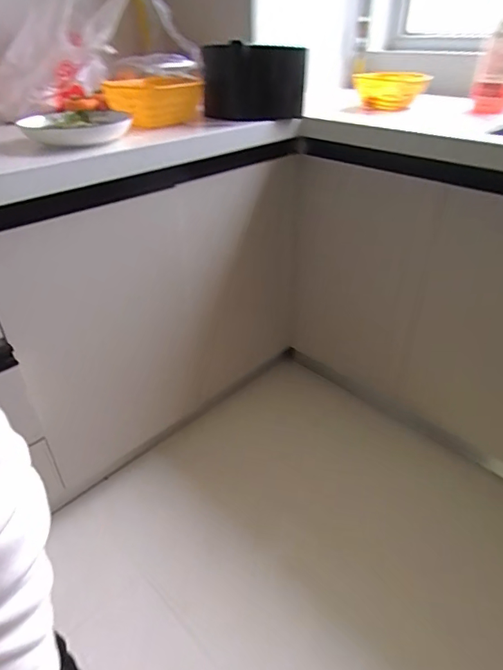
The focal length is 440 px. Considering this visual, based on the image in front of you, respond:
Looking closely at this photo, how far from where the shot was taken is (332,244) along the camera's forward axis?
4.354 ft

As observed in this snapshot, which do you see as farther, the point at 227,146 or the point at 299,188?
the point at 299,188

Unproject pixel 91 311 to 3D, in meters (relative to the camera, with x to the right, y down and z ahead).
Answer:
(-0.394, -0.058, 1.082)

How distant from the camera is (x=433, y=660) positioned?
85.4 centimetres

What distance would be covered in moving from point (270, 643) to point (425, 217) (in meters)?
1.030

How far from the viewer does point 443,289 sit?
1202 millimetres

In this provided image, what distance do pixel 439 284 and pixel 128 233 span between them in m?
0.815

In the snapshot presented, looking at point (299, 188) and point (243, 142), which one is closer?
point (243, 142)

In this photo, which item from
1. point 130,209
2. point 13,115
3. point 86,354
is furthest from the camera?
point 86,354

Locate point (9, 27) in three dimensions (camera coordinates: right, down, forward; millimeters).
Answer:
(-528, -671, 960)

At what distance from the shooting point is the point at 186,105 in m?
0.903

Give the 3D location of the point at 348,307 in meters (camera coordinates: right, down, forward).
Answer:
(0.321, -0.093, 1.458)

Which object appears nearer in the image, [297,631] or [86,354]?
[297,631]

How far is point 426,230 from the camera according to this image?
111.4cm

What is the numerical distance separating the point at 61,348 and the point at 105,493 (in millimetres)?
395

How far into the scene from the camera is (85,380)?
1.180 meters

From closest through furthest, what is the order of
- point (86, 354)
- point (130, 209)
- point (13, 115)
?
point (130, 209) < point (13, 115) < point (86, 354)

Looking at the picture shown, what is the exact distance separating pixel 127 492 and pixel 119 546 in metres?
0.136

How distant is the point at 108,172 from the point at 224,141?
28.0 centimetres

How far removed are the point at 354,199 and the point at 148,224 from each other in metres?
0.543

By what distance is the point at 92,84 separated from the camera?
3.416 feet

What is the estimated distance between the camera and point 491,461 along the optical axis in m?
1.182

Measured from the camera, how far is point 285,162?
1096 mm
